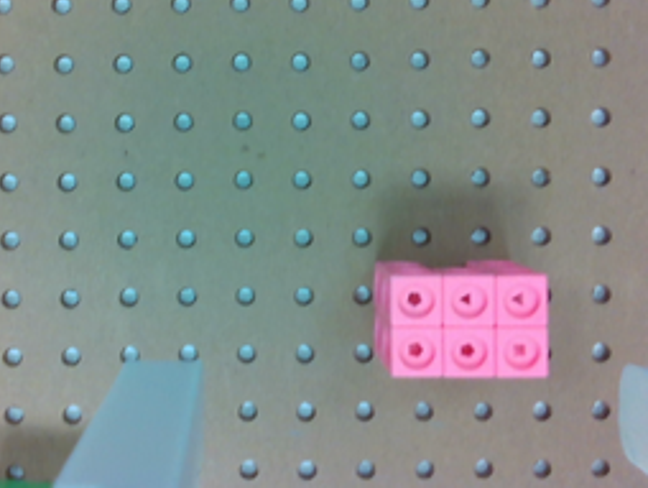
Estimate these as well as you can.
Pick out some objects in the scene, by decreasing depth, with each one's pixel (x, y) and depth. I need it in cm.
1. pink block: [409, 295], 30.4 cm
2. pink block: [412, 353], 30.4 cm
3. pink block: [468, 351], 30.1 cm
4. pink block: [521, 351], 30.0 cm
5. pink block: [468, 292], 29.8 cm
6. pink block: [521, 292], 29.8 cm

